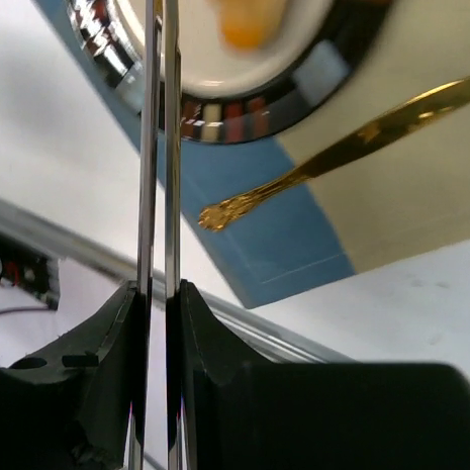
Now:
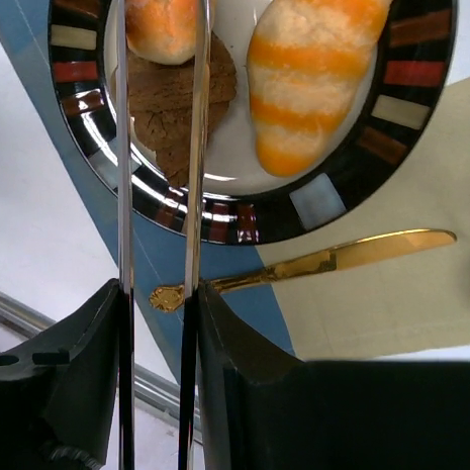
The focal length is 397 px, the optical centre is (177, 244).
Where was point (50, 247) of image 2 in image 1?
[113, 187]
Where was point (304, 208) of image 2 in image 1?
[309, 83]
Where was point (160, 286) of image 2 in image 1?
[206, 206]
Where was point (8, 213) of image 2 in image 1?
[78, 164]
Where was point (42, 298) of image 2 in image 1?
[118, 238]
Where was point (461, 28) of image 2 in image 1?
out of view
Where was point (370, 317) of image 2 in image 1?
[423, 201]
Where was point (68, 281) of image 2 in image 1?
[133, 217]
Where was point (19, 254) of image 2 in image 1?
[93, 200]
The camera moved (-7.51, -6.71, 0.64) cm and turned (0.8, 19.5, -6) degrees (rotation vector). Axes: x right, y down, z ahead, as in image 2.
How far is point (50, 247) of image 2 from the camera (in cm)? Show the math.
In image 1: (113, 187)
Lens distortion: small
Corrected for the turn = (113, 187) rotated by (-0.8, -19.5, 6) degrees = (-32, 171)
Disparity in x = -32 - 50 = -82 px
Pixels from centre = -32 - 177 = -209 px
Depth = (focal length · move right - pixels from centre · move ahead) / disparity = (397 · (-7.51) - (-209) · 0.64) / (-82) = (-2981.47 - (-133.76)) / (-82) = -2847.71 / (-82) = 34.7 cm
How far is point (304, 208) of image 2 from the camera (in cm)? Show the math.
In image 1: (309, 83)
Lens distortion: small
Corrected for the turn = (309, 83) rotated by (-0.8, -19.5, 6) degrees = (184, 105)
Disparity in x = 184 - 304 = -120 px
Pixels from centre = 184 - 177 = 7 px
Depth = (focal length · move right - pixels from centre · move ahead) / disparity = (397 · (-7.51) - 7 · 0.64) / (-120) = (-2981.47 - 4.48) / (-120) = -2985.95 / (-120) = 24.9 cm
